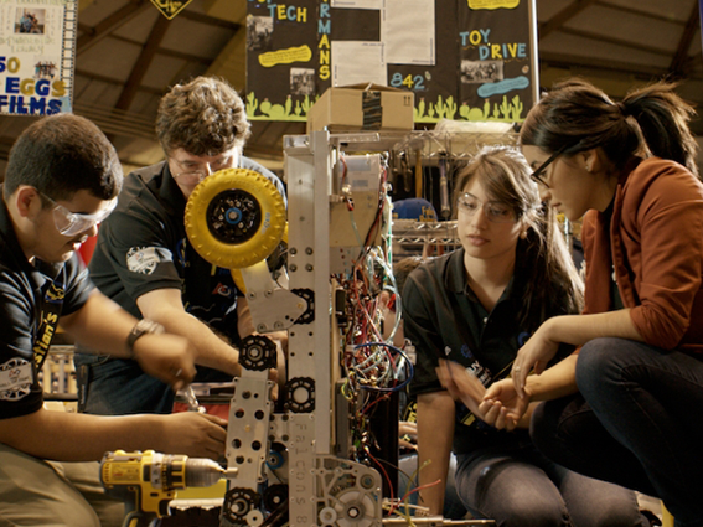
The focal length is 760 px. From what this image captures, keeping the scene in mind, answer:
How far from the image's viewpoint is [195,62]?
8.30 metres

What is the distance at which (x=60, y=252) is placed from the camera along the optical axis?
6.10ft

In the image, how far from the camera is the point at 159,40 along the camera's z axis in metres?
7.95

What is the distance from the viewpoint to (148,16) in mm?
7752

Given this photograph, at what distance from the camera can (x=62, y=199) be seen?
1.79 meters

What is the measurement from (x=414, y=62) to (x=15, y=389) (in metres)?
3.33

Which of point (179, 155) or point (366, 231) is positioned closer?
point (366, 231)

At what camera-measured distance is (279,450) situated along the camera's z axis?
5.26 ft

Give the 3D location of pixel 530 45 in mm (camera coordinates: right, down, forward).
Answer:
(1054, -1292, 4550)

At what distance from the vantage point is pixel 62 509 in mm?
1726

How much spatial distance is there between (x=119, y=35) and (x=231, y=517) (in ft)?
23.7

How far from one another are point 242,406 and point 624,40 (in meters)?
8.86

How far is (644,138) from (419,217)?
2040 millimetres

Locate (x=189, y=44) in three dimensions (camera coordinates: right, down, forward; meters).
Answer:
(-1.74, -2.34, 8.05)

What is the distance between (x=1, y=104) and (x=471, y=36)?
2.79 metres

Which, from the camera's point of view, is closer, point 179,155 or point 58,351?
point 179,155

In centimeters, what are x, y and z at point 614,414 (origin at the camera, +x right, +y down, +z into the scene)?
(55, 32, 161)

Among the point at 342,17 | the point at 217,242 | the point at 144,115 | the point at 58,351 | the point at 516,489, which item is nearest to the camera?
the point at 217,242

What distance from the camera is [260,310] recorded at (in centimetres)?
155

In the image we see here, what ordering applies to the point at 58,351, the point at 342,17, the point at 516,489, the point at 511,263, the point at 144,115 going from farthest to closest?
the point at 144,115 > the point at 342,17 > the point at 58,351 > the point at 511,263 > the point at 516,489

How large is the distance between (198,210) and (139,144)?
7.84 metres

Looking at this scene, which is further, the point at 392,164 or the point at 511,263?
the point at 392,164

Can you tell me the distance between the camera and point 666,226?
1599mm
